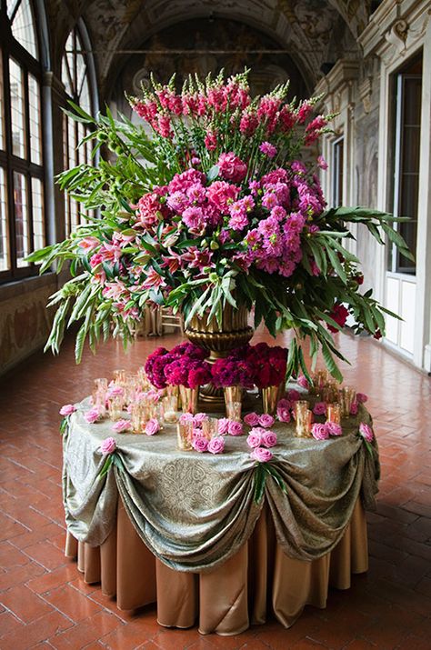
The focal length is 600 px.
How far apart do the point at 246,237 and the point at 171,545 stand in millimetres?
1250

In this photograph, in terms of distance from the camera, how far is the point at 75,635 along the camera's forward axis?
248 cm

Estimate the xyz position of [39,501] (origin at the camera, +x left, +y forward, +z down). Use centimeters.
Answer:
(113, 382, 113)

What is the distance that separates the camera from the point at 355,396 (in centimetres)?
297

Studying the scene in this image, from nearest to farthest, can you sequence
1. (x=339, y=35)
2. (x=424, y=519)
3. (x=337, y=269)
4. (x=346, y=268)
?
(x=337, y=269) → (x=346, y=268) → (x=424, y=519) → (x=339, y=35)

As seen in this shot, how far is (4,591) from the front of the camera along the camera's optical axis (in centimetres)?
283

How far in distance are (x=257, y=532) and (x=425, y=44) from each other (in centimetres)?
705

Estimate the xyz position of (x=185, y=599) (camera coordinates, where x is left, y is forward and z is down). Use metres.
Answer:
(0.13, 2.47, 1.14)

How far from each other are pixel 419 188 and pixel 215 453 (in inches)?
250

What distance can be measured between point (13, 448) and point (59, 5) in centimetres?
868

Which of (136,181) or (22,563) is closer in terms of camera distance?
(136,181)

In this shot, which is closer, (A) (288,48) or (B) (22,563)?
(B) (22,563)

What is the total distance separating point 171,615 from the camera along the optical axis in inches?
98.0

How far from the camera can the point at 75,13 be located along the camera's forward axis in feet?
36.8

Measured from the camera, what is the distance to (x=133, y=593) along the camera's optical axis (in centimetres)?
256

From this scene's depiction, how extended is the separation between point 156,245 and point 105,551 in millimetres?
1358

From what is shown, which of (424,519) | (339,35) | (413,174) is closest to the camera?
(424,519)

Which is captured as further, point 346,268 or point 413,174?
point 413,174

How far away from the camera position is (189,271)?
243cm

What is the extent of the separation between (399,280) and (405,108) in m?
2.54

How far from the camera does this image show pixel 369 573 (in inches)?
116

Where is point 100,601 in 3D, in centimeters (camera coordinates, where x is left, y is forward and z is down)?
(52, 271, 126)

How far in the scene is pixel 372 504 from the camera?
275 cm
